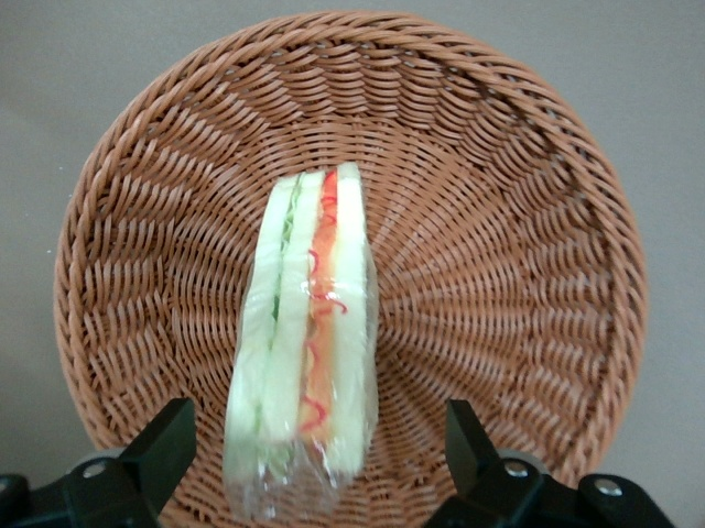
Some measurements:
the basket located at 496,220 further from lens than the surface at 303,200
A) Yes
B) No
A

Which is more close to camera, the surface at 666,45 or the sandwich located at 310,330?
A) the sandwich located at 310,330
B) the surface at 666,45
A

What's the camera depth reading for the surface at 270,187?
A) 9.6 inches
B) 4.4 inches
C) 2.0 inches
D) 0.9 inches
A

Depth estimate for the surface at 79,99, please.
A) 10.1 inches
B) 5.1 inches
A

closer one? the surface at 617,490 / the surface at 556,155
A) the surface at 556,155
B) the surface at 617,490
B

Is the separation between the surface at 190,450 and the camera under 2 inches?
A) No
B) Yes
A

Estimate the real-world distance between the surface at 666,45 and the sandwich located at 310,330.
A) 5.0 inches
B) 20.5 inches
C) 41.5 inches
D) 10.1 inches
D

